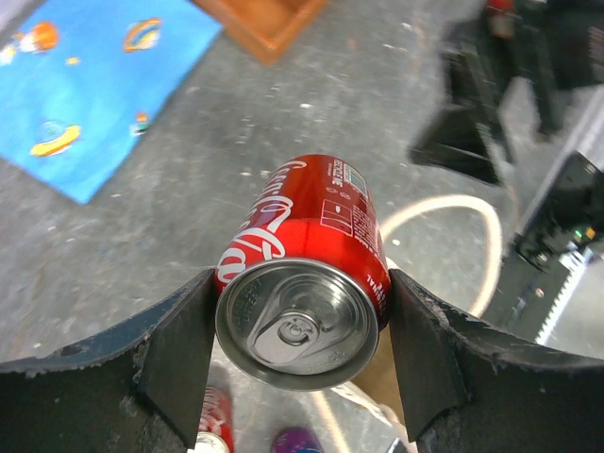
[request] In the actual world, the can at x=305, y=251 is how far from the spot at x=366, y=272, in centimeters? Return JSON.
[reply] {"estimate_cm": 2}
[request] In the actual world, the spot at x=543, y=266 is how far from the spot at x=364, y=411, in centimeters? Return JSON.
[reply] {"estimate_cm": 34}
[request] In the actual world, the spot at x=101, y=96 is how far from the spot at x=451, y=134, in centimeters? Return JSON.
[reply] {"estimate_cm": 41}
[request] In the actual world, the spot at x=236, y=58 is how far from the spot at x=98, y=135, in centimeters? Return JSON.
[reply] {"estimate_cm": 20}
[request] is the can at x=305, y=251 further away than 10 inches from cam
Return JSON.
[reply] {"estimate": false}
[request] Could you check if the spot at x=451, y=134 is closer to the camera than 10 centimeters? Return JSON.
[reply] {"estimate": false}
